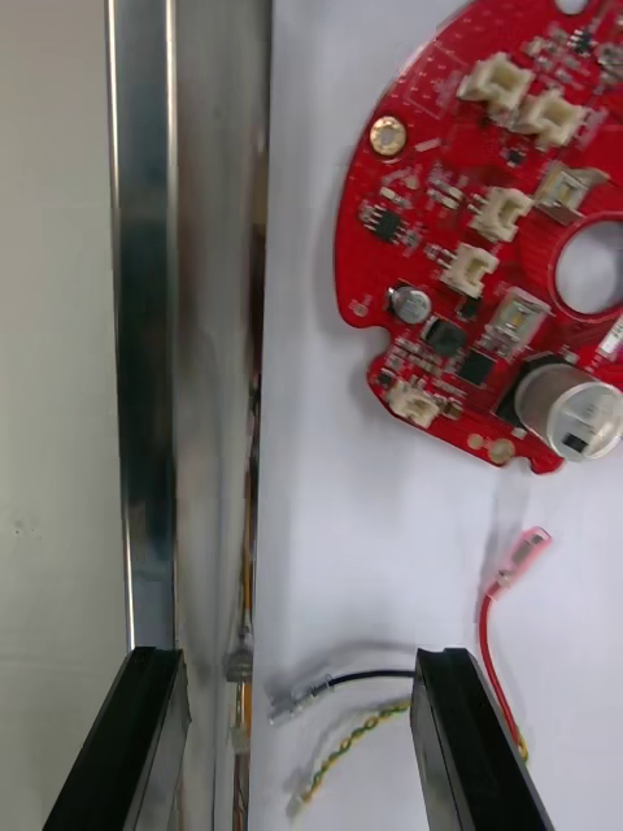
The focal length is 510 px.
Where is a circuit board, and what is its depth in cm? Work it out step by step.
Pixel: (457, 212)
Endpoints: (336, 236), (573, 236)
Apparent size = 573 - 336 = 237 px
Actual size ~ 4.5 cm
Depth = focal length * actual size / apparent size = 510 * 4.5 / 237 = 9.7 cm
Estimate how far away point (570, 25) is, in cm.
8.4
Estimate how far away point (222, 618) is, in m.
0.125
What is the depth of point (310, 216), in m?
0.107
